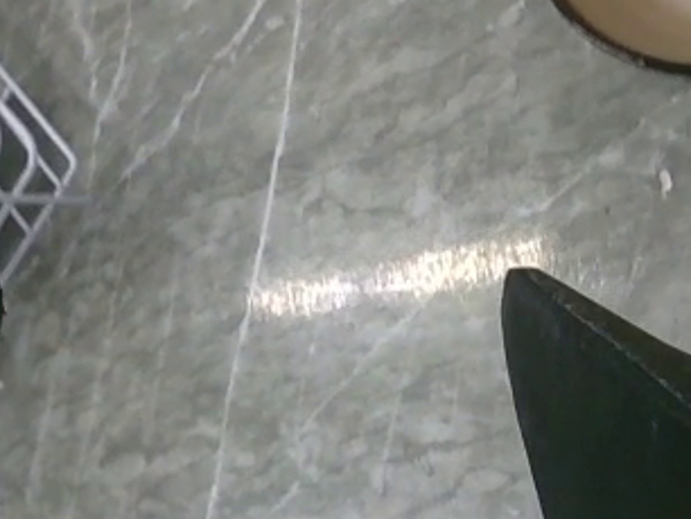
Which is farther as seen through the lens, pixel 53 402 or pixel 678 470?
pixel 53 402

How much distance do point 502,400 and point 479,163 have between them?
0.087 m

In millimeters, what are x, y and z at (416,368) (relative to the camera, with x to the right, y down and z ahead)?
(26, 41, 345)

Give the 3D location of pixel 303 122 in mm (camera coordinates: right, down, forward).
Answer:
(-18, -58, 373)

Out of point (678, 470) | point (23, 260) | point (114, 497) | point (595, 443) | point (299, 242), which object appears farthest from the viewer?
point (23, 260)

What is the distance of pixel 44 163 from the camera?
418mm

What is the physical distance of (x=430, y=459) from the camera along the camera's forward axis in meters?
0.341

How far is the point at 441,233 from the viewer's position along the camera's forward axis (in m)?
0.342

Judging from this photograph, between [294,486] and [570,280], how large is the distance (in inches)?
5.43

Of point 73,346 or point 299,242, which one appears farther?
point 73,346

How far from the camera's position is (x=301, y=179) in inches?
14.62

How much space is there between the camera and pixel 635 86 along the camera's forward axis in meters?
0.312

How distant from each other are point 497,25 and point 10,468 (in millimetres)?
315

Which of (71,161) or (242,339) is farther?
(71,161)

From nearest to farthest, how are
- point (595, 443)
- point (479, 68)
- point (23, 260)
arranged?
point (595, 443), point (479, 68), point (23, 260)

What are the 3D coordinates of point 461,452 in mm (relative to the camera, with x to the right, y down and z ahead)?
(42, 70, 335)

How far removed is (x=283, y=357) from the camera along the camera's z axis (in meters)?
0.372

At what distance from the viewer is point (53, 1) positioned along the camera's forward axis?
1.461 feet

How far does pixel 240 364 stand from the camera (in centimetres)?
38.1

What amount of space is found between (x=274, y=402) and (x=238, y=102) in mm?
131

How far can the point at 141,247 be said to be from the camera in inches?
16.12

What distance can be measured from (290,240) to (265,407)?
7.0 cm

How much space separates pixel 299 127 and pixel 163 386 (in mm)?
131
